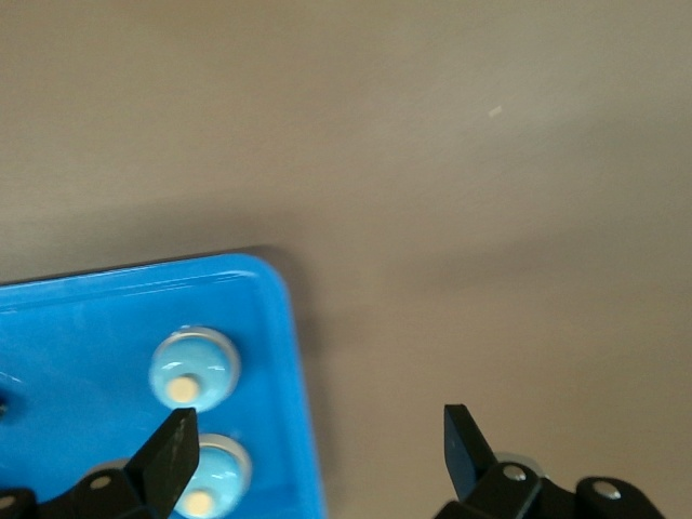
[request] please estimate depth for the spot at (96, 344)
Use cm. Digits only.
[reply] 32.8
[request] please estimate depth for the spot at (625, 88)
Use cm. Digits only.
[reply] 31.3
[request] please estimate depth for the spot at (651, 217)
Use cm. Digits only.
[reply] 33.4
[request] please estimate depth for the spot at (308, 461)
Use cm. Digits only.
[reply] 32.4
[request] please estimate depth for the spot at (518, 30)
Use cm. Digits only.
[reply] 30.1
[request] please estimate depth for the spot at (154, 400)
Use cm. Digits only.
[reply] 34.0
